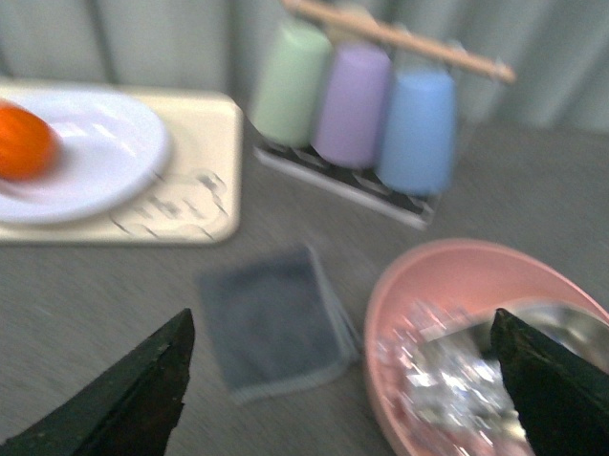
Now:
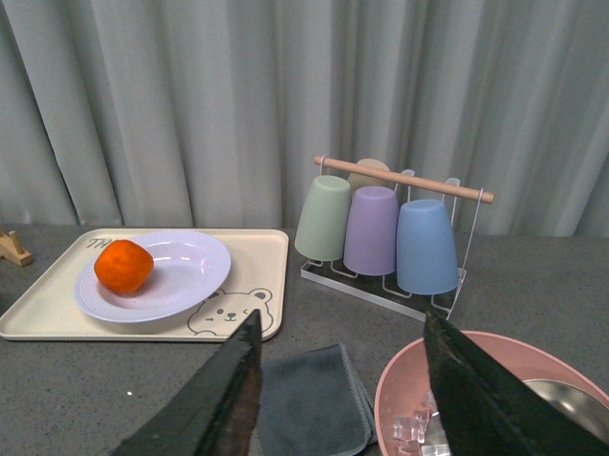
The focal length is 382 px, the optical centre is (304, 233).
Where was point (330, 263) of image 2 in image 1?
[296, 147]
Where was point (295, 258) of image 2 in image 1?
[251, 136]
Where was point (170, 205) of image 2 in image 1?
[76, 54]
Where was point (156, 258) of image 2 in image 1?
[62, 131]
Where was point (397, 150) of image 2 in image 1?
[384, 2]
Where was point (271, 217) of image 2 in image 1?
[217, 82]
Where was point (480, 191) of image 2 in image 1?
[495, 65]
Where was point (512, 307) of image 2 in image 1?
[493, 206]
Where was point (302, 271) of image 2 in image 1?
[260, 154]
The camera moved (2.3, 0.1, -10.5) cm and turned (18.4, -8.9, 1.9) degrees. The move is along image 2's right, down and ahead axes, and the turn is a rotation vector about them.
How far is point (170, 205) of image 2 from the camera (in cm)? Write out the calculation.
In image 1: (76, 54)
Lens distortion: small
Without the rotation = (76, 54) rotated by (-18.4, 8.9, -1.9) degrees = (162, 201)
Parallax in x = 162 - 170 = -8 px, too small to triangulate
Depth: about 73.3 cm
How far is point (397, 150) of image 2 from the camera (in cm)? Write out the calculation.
In image 1: (384, 2)
Lens distortion: small
Without the rotation = (384, 2) rotated by (-18.4, 8.9, -1.9) degrees = (429, 138)
Parallax in x = 429 - 397 = 32 px
Pixels from centre = 429 - 304 = 125 px
Depth = (focal length * move right - pixels from centre * move ahead) / parallax = (382 * 2.3 - 125 * (-10.5)) / 32 = (878.6 - (-1312.5)) / 32 = 2191.1 / 32 = 68.5 cm
